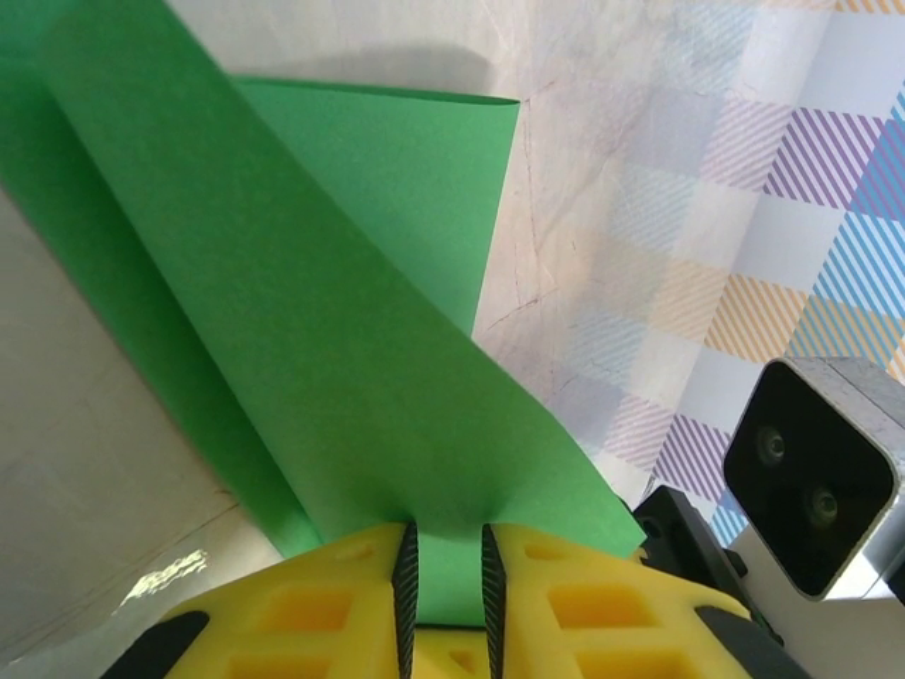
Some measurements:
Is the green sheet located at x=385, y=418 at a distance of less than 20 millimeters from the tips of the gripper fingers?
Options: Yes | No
No
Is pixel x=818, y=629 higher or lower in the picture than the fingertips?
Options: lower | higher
lower
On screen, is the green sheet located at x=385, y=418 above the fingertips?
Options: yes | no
yes
